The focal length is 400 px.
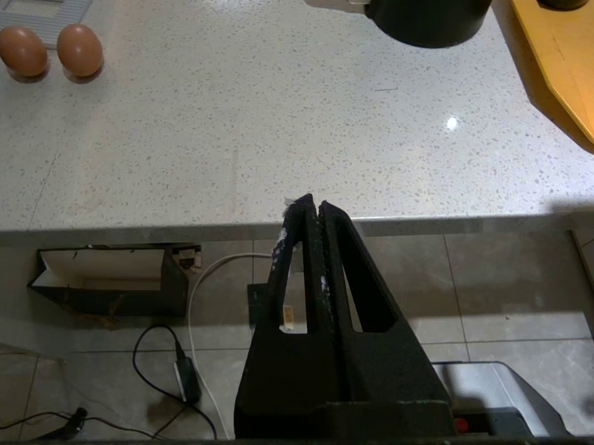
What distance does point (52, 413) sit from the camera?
1.073 metres

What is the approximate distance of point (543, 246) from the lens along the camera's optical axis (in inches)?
51.82

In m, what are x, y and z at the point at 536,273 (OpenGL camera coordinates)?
(0.740, -0.158, -1.275)

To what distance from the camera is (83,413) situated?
3.516 ft

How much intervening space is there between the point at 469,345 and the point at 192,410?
804 mm

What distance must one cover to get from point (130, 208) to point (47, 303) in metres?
0.870

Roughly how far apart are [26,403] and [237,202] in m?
1.127

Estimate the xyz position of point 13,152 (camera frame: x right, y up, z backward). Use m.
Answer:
(-0.287, 0.071, -0.394)

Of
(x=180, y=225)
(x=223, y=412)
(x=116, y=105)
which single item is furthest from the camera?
(x=223, y=412)

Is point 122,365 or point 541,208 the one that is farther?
point 122,365

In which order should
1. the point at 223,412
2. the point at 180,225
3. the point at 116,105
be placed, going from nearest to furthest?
the point at 180,225 < the point at 116,105 < the point at 223,412

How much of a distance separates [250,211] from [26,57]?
293 millimetres

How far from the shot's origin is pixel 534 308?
1.229m

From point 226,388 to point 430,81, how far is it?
3.173 feet

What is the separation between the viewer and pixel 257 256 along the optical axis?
1284mm

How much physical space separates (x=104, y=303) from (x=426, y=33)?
937mm

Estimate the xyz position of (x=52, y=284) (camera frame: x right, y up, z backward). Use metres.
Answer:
(-0.614, -0.156, -0.983)

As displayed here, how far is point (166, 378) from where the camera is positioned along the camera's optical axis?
1117 mm

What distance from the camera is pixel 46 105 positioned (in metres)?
0.419

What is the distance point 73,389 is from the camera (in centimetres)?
110.0

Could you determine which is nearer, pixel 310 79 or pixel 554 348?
pixel 310 79

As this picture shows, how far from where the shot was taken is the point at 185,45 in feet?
1.516
